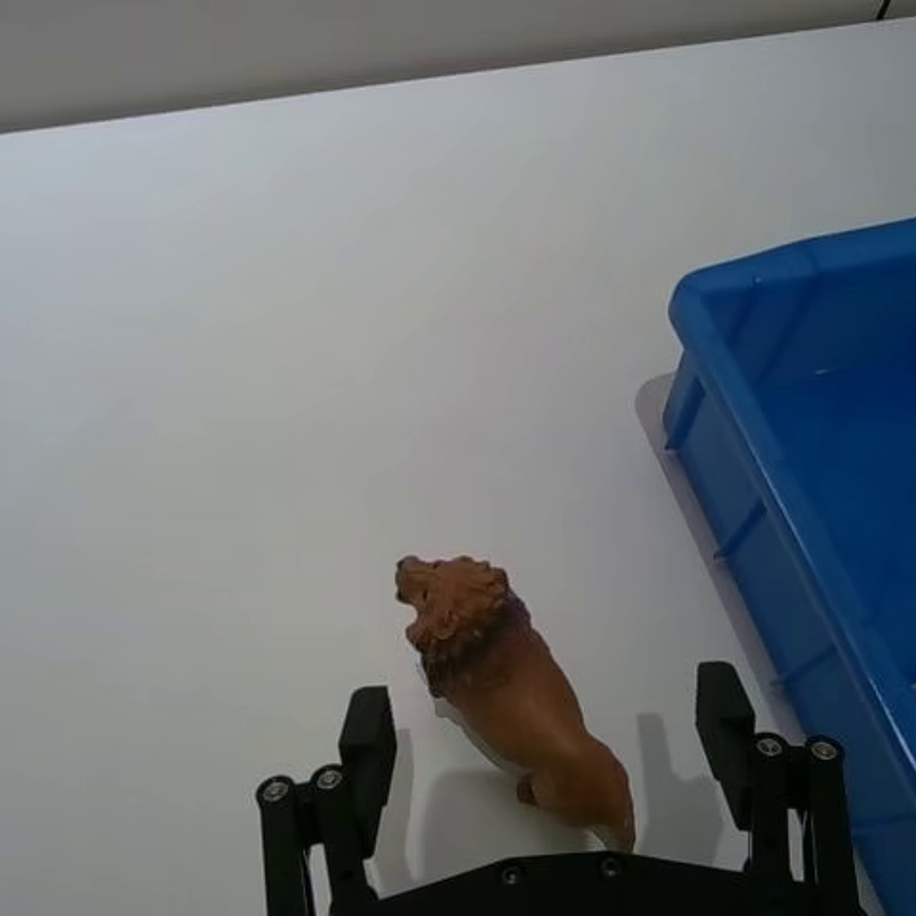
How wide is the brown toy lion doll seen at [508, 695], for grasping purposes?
3.1cm
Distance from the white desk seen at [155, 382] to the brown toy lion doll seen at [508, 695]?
19.8cm
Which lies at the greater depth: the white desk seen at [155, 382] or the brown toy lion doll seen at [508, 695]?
the white desk
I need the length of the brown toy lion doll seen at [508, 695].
8.3cm
